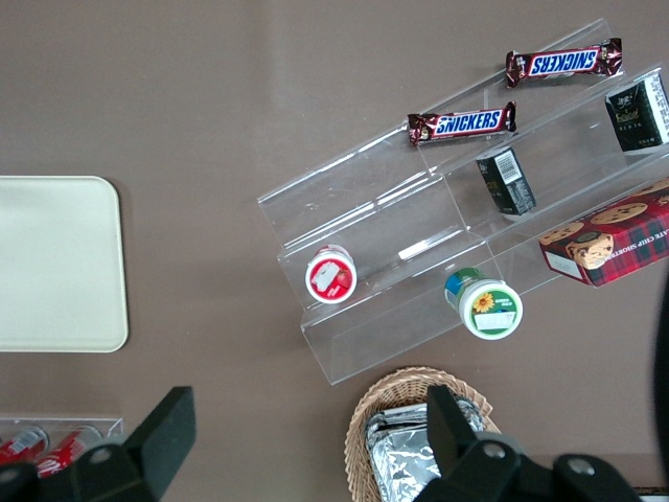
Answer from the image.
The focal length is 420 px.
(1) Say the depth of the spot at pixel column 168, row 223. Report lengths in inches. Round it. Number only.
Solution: 23
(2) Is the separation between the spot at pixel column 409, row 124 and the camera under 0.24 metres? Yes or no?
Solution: No
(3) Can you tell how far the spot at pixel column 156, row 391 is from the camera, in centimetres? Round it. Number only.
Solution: 62
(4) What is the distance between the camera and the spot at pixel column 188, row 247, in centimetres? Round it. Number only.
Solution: 58
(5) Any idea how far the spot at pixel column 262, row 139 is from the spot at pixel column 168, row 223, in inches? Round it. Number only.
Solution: 7
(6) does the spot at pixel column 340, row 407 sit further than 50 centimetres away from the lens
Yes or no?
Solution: Yes
